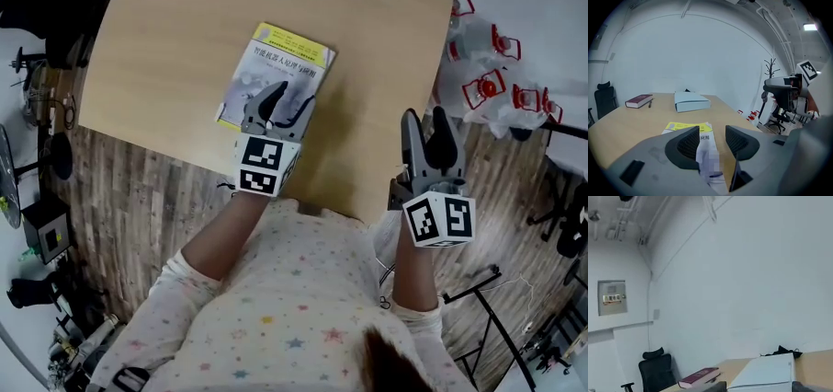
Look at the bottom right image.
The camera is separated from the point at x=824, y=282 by 544 mm.
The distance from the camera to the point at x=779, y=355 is 575 mm.
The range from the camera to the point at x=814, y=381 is 307 mm.
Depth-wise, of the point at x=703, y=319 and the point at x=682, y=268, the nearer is the point at x=703, y=319.
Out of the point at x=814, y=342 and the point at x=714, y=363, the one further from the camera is the point at x=714, y=363.
